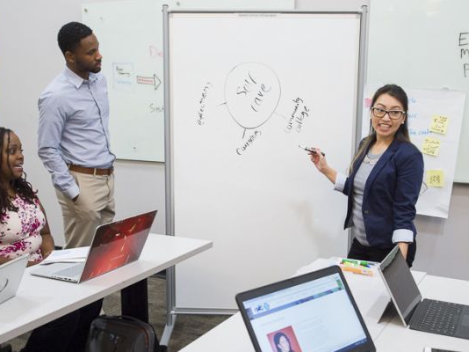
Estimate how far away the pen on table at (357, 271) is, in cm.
216.0
